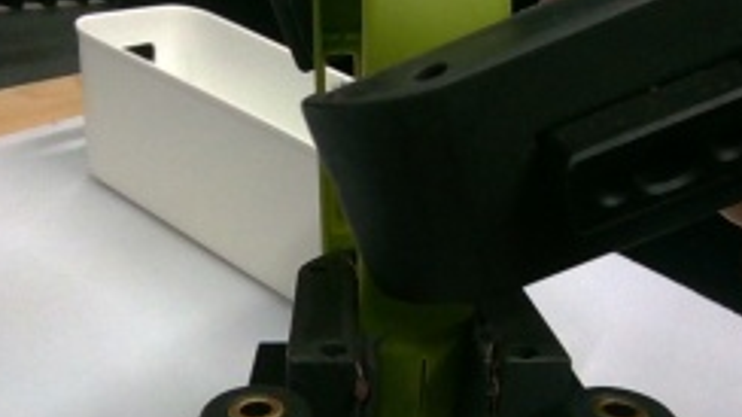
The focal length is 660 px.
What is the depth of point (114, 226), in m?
0.376
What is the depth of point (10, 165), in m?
0.403
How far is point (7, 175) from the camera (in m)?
0.395
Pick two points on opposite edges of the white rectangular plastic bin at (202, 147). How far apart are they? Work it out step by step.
Real span ≈ 12.6 cm
Edges: (151, 212), (261, 37)
Span in pixels = √((261 − 151)² + (212 − 37)²) = 207 px
